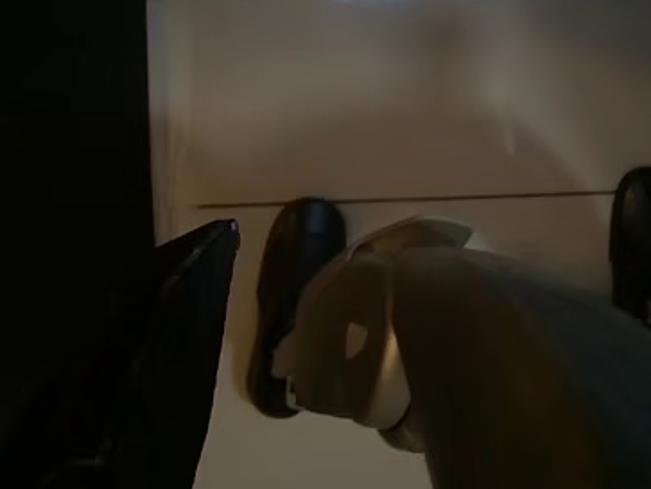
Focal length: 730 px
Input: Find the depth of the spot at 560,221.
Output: 69.2cm
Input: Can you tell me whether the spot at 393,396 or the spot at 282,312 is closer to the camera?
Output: The spot at 393,396
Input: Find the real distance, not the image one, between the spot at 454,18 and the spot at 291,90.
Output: 16.4cm
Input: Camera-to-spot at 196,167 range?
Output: 63.9cm
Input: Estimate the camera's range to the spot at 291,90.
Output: 63.8cm
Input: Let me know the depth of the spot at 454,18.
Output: 64.7cm
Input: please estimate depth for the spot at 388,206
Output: 66.7cm
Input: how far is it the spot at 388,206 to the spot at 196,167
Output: 17.2cm
